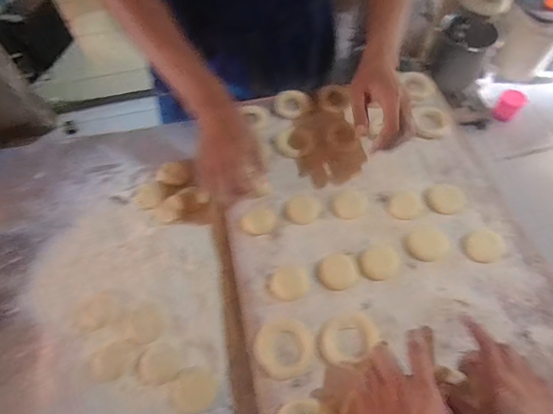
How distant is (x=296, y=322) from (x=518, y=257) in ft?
1.075

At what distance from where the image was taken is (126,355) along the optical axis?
459mm

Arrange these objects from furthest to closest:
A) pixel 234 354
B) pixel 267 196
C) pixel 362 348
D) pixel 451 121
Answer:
pixel 451 121 → pixel 267 196 → pixel 234 354 → pixel 362 348

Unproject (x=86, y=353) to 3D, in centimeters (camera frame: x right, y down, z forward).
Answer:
(-25.1, 19.5, 46.6)

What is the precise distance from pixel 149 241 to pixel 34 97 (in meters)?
1.645

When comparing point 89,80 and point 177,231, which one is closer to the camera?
point 177,231

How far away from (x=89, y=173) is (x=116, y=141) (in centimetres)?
8.3

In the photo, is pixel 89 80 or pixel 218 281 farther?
pixel 89 80

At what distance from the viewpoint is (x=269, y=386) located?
410 mm

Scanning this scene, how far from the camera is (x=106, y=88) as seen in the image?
2.269 metres

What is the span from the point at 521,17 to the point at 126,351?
230.7 cm

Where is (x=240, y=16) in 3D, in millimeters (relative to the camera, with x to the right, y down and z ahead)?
(-55, -300, 570)

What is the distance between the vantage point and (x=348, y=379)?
1.308 ft

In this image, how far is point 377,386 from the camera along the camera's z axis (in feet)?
1.136

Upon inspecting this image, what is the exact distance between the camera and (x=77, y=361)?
463mm

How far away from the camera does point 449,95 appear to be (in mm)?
1803

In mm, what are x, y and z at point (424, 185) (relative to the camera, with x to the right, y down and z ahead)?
(235, -34, 550)

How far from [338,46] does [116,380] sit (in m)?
0.668

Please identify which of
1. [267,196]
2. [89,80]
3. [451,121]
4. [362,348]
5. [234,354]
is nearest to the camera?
[362,348]

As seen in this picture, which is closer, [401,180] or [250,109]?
[401,180]

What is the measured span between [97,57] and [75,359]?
7.293 feet

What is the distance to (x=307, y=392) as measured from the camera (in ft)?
1.316

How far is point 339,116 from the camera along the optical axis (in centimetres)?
61.6
